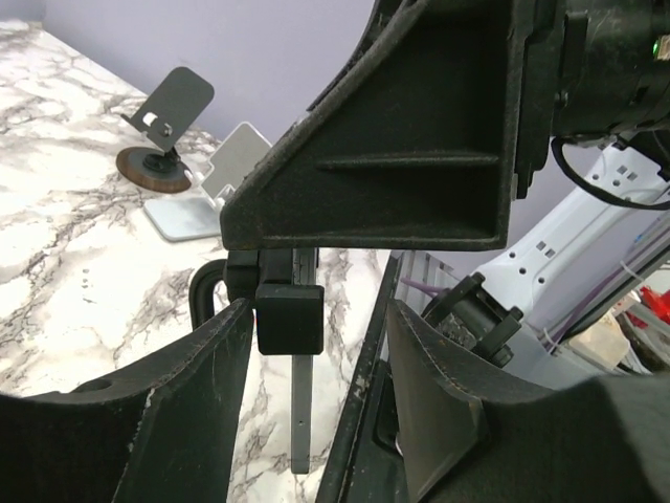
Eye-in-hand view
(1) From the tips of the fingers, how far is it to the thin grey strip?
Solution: around 1.9 inches
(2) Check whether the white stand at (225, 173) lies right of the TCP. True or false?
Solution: false
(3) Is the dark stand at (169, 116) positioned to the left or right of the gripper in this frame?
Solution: left
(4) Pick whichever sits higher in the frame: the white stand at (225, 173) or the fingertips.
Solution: the white stand at (225, 173)
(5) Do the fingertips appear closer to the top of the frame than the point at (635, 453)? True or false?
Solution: true
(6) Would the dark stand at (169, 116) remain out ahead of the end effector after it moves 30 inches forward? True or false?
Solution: false
